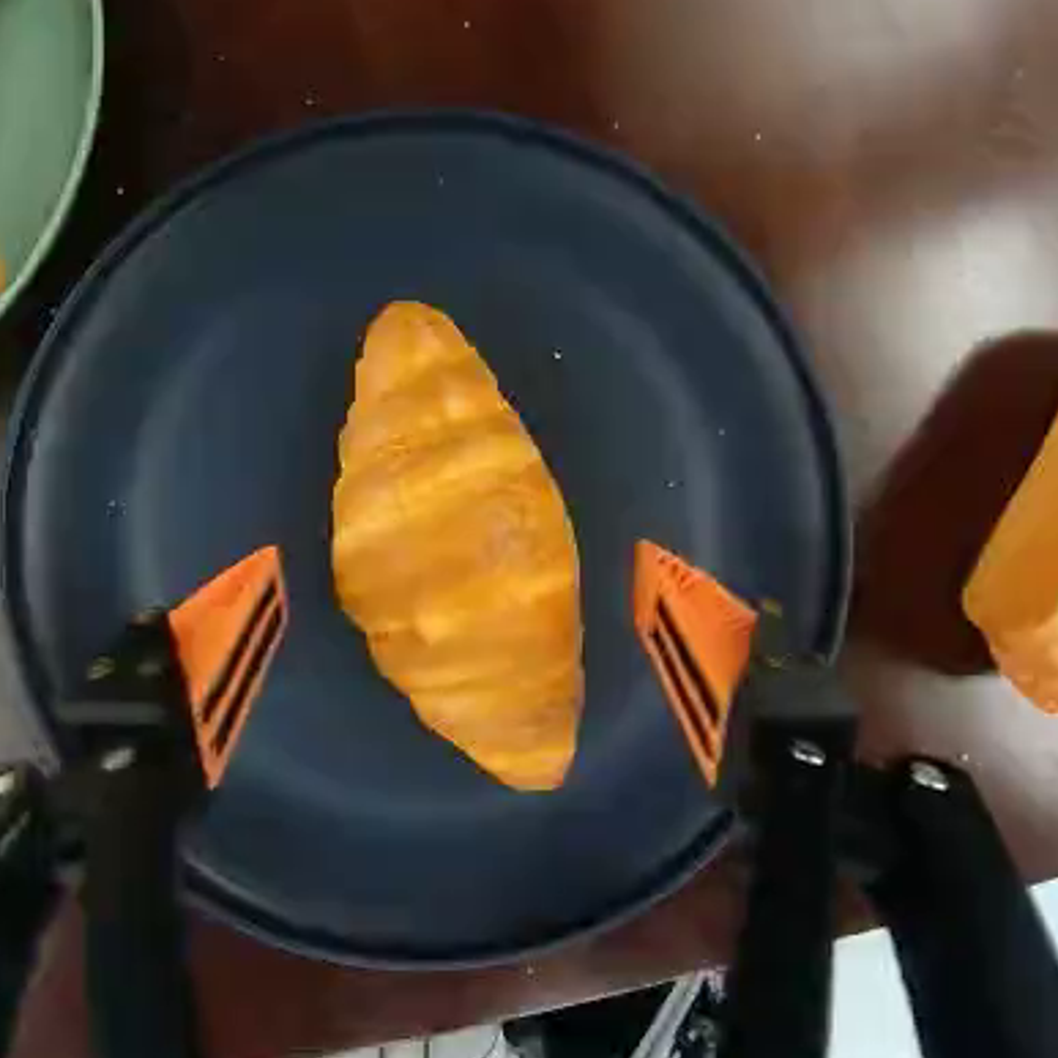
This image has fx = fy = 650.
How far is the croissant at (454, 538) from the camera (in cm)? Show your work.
Real size: about 12.0 cm
Edges: (447, 319), (462, 751)
Size in the image = sqrt((462 - 447)^2 + (751 - 319)^2) = 432 px
Depth = focal length * real size / size in the image = 650 * 12.0 / 432 = 18.1 cm
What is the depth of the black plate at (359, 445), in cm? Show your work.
Real size: about 25.9 cm
Edges: (157, 203), (703, 858)
Size in the image = sqrt((703 - 157)^2 + (858 - 203)^2) = 853 px
Depth = focal length * real size / size in the image = 650 * 25.9 / 853 = 19.7 cm
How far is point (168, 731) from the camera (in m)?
0.12
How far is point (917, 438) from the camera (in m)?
0.21
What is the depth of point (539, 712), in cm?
17.5
